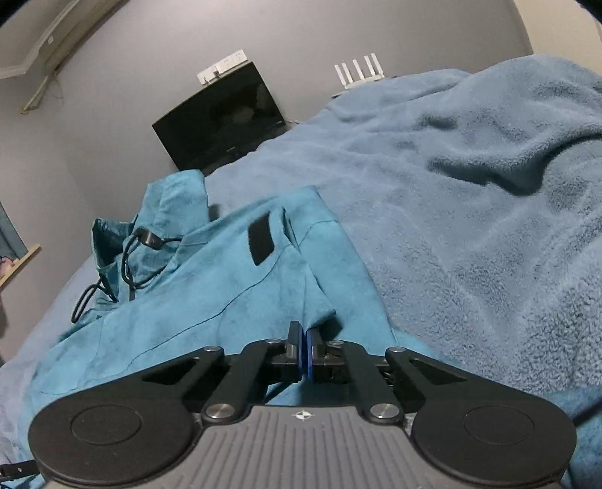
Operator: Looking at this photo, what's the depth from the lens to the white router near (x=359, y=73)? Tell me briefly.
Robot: Looks like 158.5 centimeters.
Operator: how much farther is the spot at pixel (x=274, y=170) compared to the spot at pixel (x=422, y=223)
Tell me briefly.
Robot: 33.8 centimeters behind.
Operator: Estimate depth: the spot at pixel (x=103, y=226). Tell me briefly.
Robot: Roughly 46.7 centimeters from the viewpoint.
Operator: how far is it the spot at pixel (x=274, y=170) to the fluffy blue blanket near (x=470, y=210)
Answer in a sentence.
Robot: That's roughly 43.7 centimeters.
